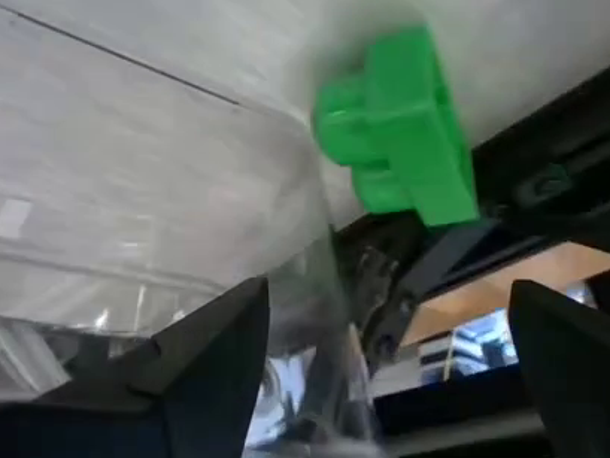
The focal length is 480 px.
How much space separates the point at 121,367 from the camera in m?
0.066

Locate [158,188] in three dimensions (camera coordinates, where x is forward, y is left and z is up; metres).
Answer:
(0.201, 0.059, 0.016)

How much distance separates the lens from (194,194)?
0.677 feet

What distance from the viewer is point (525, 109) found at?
0.549 feet

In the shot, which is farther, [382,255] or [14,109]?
[382,255]

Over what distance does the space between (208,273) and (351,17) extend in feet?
0.558

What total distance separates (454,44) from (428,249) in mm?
81

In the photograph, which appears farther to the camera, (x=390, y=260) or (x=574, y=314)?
(x=390, y=260)

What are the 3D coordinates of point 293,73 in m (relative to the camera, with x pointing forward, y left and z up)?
(0.153, 0.003, 0.049)

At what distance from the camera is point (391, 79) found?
132mm

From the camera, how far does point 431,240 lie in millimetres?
192

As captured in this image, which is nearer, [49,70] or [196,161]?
[49,70]

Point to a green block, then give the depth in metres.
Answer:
(395, 126), 0.130 metres

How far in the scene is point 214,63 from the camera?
0.489 feet

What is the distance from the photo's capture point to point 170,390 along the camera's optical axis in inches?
2.39

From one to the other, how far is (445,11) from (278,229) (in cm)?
12.8

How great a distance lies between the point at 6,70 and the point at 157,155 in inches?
2.05

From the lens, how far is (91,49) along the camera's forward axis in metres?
0.144
